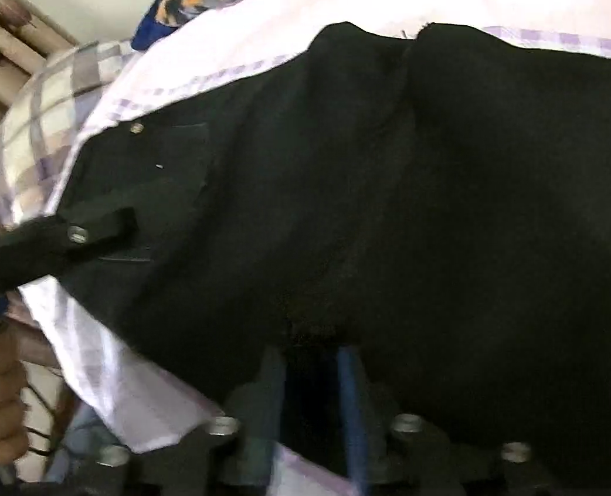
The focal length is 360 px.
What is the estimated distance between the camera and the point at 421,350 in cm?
12.2

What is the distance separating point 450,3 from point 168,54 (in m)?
0.41

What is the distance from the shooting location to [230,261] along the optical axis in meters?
0.19

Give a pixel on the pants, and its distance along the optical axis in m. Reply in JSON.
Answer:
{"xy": [486, 217], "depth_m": 0.128}

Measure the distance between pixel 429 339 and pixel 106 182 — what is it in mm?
300

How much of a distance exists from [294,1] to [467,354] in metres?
0.39

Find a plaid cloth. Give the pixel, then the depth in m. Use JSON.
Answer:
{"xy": [40, 112], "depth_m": 0.576}

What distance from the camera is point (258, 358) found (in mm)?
160

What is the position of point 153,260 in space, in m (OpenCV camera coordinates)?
(-0.098, 0.007, 0.218)

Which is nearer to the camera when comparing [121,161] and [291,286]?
[291,286]

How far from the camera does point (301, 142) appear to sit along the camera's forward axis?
19.4cm

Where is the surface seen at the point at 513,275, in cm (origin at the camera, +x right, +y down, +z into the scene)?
(7.4, 0.9, 11.4)

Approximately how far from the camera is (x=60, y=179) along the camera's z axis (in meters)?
0.55

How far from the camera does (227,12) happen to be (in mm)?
420

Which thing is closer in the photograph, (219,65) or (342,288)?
(342,288)

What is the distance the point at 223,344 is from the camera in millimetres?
173

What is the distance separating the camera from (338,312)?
0.476 ft

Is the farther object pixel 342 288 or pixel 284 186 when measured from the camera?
pixel 284 186

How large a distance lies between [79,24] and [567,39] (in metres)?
1.15
